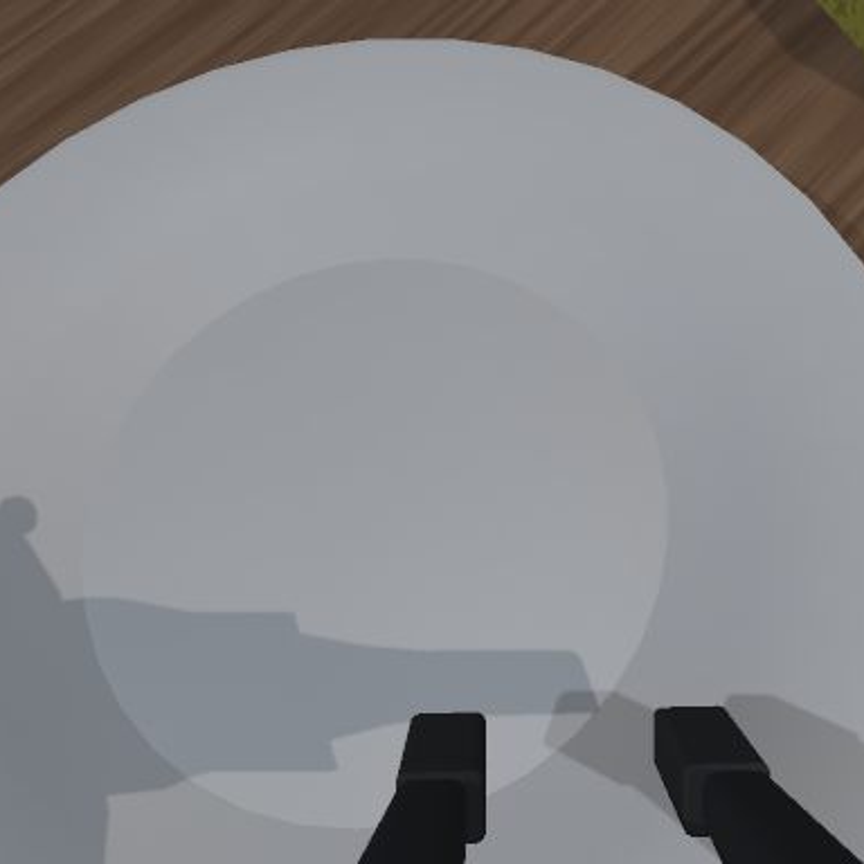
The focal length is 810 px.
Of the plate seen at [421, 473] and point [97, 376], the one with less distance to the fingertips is the plate seen at [421, 473].
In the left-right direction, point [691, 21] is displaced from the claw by 0.038 metres to the right.
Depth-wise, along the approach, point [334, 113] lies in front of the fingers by 0.063 metres.
